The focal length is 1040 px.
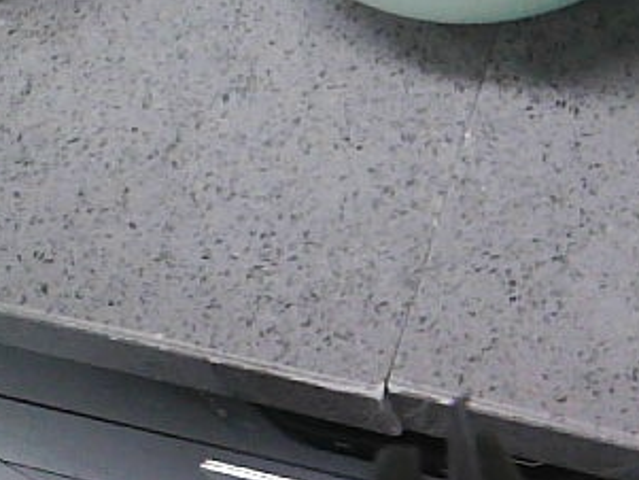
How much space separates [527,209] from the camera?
0.331 m

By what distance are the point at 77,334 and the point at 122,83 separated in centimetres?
9.7

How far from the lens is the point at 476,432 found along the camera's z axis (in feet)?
1.030

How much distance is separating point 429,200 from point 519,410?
0.077 m

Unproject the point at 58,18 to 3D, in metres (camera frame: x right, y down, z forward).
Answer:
(-0.099, -0.085, 0.413)

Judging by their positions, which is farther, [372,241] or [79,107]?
[79,107]

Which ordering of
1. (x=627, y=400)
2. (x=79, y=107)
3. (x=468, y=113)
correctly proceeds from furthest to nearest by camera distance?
(x=79, y=107), (x=468, y=113), (x=627, y=400)

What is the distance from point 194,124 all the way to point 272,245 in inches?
2.36

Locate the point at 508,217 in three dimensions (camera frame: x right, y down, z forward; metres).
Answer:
(0.061, -0.007, 0.331)

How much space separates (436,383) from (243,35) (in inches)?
6.14

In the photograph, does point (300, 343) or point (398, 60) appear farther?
point (398, 60)

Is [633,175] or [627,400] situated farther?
[633,175]

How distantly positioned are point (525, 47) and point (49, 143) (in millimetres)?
172

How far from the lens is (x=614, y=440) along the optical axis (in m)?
0.291

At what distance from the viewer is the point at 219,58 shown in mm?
387

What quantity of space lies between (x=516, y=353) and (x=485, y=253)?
35mm

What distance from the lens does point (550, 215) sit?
32.8 cm

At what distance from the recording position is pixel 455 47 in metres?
0.367

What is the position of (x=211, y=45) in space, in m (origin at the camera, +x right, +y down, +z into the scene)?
(-0.039, -0.071, 0.391)

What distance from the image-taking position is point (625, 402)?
0.295m

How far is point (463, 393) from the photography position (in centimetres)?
30.6

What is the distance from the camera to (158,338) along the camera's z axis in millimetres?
337

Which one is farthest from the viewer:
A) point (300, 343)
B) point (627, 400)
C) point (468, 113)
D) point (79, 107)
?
point (79, 107)
